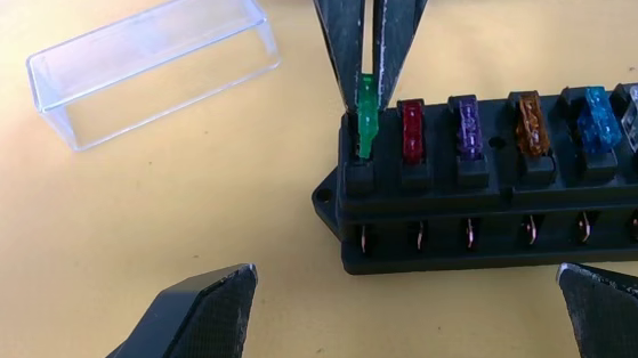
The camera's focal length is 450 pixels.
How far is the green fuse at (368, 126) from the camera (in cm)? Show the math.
Physical span ≈ 2.2 cm
Edge pixels: (368, 73), (368, 157)
Span in pixels = 157 - 73 = 84 px
Depth = focal length · physical span / span in pixels = 450 · 2.2 / 84 = 11.8 cm
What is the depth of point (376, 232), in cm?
13.1
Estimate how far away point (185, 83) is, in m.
0.190
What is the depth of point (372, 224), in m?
0.127
